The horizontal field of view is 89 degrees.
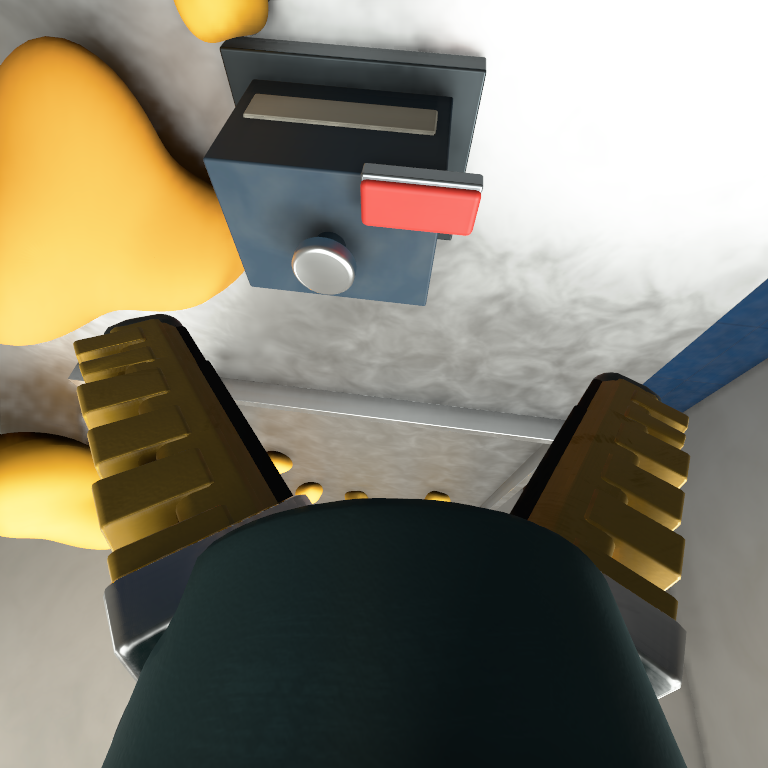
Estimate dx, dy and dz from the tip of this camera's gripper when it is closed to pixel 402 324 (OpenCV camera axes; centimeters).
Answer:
(2.4, -8.4, 43.2)

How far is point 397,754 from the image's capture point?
0.029 meters

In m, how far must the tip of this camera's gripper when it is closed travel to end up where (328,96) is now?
0.265

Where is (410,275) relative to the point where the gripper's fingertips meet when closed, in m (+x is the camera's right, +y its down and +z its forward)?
(0.018, -0.084, 0.180)

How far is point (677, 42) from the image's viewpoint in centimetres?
26.1

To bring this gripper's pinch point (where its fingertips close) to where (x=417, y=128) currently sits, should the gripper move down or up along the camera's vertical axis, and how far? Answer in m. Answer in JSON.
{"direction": "up", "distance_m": 0.169}

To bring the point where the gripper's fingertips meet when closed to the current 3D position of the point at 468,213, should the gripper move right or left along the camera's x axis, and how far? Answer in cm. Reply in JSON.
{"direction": "right", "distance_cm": 4.8}

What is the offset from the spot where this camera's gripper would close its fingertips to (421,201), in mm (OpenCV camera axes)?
(20, -106, 109)

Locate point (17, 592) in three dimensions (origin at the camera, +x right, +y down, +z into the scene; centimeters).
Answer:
(-182.0, 103.5, 194.6)

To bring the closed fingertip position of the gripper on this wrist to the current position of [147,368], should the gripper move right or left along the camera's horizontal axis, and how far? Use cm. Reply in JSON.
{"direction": "left", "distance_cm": 5.2}

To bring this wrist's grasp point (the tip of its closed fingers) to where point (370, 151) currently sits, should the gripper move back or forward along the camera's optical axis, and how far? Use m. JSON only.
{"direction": "forward", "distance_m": 0.128}

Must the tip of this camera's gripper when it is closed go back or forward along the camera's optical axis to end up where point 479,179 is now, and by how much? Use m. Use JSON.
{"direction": "forward", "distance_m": 0.103}

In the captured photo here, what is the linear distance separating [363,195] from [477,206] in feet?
0.218

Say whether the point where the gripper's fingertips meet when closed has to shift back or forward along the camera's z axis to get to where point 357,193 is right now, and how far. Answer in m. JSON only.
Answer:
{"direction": "forward", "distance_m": 0.127}

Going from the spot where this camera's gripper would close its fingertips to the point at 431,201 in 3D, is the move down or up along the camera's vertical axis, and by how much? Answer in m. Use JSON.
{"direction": "up", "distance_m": 0.106}

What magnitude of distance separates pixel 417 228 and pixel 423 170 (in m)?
0.032

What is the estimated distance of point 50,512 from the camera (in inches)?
43.00

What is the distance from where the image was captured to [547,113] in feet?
1.003

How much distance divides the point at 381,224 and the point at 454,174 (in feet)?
0.166

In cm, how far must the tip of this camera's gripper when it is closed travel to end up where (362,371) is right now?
55.6
